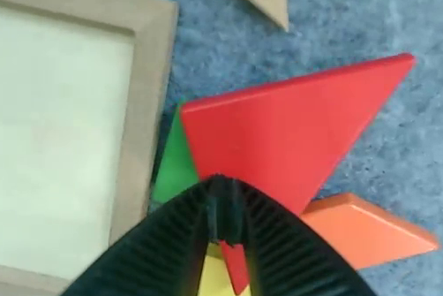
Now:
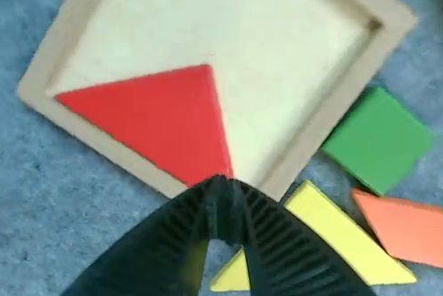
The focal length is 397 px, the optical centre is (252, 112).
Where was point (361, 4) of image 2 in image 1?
[95, 15]
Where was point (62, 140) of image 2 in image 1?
out of view
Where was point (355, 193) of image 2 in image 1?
hidden
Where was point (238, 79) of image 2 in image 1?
[18, 152]
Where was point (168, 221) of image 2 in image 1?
on the gripper
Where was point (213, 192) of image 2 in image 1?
on the gripper
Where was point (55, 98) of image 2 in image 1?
out of view
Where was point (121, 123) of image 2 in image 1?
out of view
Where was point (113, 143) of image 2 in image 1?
out of view
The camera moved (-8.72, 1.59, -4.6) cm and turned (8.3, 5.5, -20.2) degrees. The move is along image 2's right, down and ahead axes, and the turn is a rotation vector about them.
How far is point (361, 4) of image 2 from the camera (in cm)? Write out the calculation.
Match in image 1: (95, 15)
Lens distortion: small
Without the rotation = (95, 15) rotated by (-8.3, -5.5, 20.2) degrees = (90, 16)
Shift in x = 90 - 361 = -271 px
Pixels from centre = 90 - 252 = -162 px
Depth = (focal length · move right - pixels from centre · move ahead) / shift = (397 · (-8.72) - (-162) · (-4.6)) / (-271) = (-3461.84 - 745.2) / (-271) = -4207.04 / (-271) = 15.5 cm
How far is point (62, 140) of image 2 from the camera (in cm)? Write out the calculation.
Match in image 1: out of view, so can't triangulate
Depth ≈ 18.0 cm
